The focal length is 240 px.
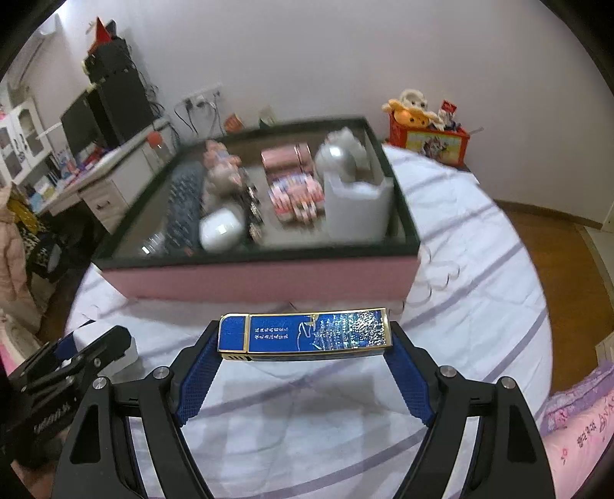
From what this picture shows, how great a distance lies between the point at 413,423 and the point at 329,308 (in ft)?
0.336

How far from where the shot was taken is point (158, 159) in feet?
2.924

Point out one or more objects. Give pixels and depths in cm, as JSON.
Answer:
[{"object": "pink box", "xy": [261, 278], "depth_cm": 15.7}, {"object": "blue lighter", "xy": [307, 333], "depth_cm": 9.8}]

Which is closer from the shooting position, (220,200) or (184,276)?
(184,276)

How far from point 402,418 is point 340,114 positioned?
116.4 cm

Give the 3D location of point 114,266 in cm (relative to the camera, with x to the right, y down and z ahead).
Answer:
(-17.2, 0.4, 16.6)

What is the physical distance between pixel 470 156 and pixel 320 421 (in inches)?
55.91

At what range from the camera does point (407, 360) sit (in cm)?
7.9

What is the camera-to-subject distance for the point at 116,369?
116 mm

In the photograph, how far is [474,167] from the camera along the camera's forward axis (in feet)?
3.313

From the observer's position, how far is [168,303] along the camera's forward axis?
195 millimetres

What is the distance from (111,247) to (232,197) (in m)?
0.158

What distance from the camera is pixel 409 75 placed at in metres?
0.731

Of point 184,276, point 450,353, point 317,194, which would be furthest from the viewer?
point 317,194

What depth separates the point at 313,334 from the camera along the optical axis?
0.098 m

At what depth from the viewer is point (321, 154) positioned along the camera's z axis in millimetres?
229

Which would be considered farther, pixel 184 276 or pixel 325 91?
pixel 325 91

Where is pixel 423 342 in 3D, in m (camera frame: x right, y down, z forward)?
(0.083, 0.055, 0.141)
